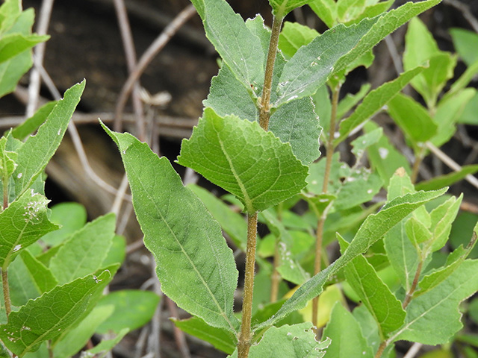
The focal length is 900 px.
Measured point to point, the plant stem @ (326, 186) and the broad lance-shaped leaf @ (181, 236) are 114 mm apart.
Given the plant stem @ (326, 186) and the broad lance-shaped leaf @ (181, 236), the farther one from the lens is the plant stem.
The longest visible dimension of the broad lance-shaped leaf @ (181, 236) is 82 mm.
